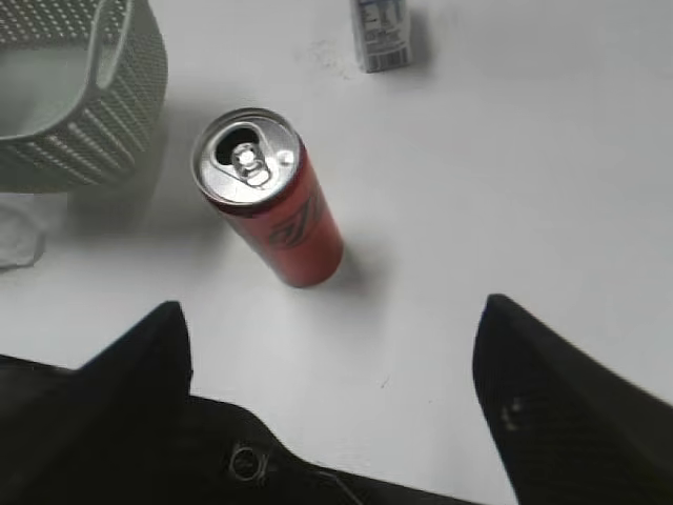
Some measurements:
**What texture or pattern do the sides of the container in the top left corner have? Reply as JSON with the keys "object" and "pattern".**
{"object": "grey-green basket", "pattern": "rows of small holes"}

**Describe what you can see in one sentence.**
An opened red can stands on a white surface between two dark gripper fingers, with a perforated grey-green basket at the top left and a small pale object with printed markings at the top.

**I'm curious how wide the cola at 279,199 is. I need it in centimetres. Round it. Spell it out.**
Six centimetres

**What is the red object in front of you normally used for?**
It is a can used for holding a drink.

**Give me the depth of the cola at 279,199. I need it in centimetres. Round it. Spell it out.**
Twenty-seven centimetres

